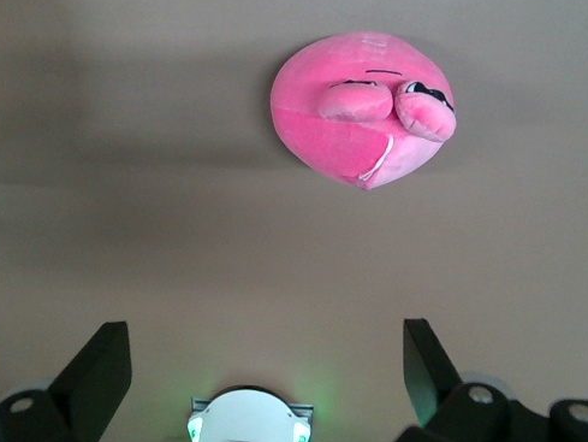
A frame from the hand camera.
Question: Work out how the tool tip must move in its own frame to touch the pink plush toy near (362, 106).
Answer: Right by 6.3 cm / up by 7.7 cm / forward by 20.4 cm

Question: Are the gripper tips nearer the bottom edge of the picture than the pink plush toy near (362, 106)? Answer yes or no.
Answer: Yes

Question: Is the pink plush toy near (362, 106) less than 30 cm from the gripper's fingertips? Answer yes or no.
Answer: Yes

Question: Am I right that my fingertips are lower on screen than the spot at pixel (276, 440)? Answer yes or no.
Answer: No

